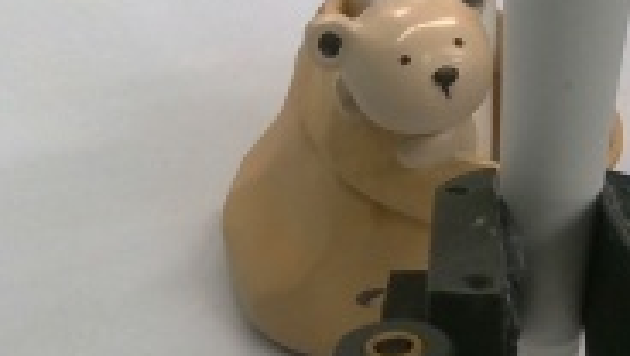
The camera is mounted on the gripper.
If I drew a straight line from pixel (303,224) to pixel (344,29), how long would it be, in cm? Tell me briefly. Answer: My estimate is 5.3 cm.
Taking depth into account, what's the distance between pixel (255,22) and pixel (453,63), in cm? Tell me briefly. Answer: The distance is about 17.9 cm.
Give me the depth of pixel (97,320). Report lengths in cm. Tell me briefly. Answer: Estimated at 19.1 cm.
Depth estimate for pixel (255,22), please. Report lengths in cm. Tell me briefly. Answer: Around 29.8 cm.
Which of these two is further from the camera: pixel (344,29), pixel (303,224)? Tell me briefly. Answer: Pixel (303,224) sits farther back.
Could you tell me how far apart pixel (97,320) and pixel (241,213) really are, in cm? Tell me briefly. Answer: I get 4.2 cm.
